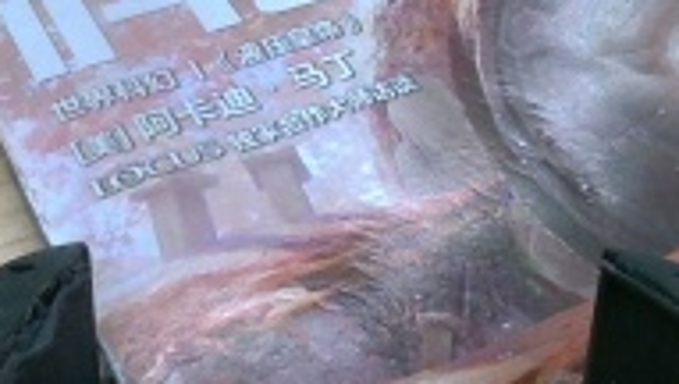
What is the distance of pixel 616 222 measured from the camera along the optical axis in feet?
0.38

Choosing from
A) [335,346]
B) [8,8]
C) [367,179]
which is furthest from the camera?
[8,8]

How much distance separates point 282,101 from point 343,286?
0.04m

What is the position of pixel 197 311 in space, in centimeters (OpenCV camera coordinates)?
(-1.8, 1.5, 9.3)

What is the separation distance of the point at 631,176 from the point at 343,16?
57 mm

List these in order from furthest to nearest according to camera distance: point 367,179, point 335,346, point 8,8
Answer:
point 8,8, point 367,179, point 335,346

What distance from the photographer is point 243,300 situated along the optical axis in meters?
0.10

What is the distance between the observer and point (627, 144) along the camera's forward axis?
12.6 centimetres

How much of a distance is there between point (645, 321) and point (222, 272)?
0.162ft

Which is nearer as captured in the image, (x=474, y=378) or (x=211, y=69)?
(x=474, y=378)

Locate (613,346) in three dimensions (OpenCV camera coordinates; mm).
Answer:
(30, 17, 88)

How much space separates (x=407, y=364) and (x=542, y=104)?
57mm

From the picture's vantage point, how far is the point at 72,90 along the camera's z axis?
128mm

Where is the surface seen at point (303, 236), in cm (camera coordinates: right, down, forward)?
(-0.5, 0.6, 10.3)

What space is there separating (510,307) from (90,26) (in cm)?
8.8

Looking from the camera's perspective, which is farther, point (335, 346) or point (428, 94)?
point (428, 94)

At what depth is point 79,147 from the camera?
0.367 ft

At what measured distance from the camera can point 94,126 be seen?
11.5 centimetres

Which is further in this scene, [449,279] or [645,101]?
[645,101]

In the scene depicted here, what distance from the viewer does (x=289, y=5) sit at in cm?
14.4

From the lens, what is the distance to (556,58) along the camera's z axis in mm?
139

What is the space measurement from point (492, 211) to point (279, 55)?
46 millimetres

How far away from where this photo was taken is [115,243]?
3.85 inches
